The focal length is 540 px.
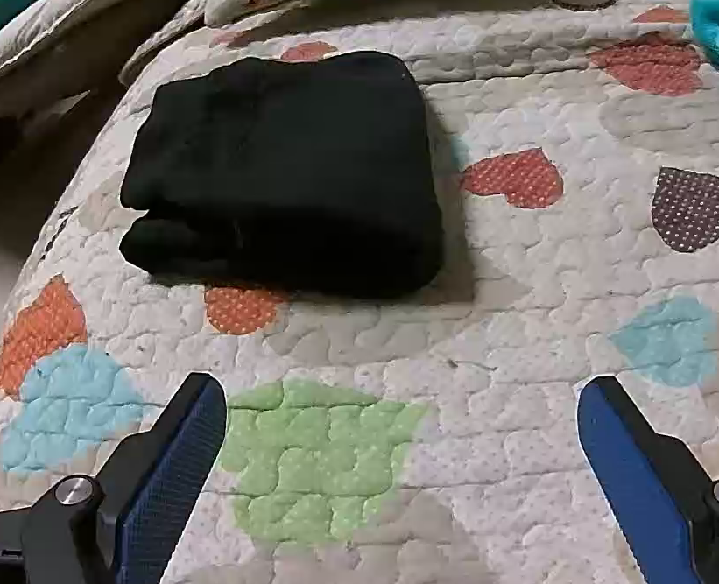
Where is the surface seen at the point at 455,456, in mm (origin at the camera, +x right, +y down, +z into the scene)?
(38, 68, 213)

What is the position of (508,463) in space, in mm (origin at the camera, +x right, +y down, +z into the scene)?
(59, 71, 206)

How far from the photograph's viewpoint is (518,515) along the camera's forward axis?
0.190 meters

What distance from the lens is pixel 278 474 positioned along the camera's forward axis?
219mm

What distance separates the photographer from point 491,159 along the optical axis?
13.24 inches

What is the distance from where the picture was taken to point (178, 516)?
88 millimetres

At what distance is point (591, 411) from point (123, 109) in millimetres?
521

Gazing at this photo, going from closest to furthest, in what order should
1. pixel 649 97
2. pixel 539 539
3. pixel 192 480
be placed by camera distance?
pixel 192 480 → pixel 539 539 → pixel 649 97

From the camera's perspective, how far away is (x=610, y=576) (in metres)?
0.161

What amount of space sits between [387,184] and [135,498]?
21.4cm

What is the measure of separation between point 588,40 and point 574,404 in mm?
311

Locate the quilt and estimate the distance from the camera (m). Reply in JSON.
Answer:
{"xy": [410, 508], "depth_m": 0.200}

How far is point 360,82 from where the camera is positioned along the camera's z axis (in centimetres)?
32.4

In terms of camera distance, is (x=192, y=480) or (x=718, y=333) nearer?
(x=192, y=480)

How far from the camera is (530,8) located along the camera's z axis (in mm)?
456

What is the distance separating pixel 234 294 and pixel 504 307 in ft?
0.473

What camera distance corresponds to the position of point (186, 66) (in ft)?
1.632

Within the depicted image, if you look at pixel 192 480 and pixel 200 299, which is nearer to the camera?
pixel 192 480
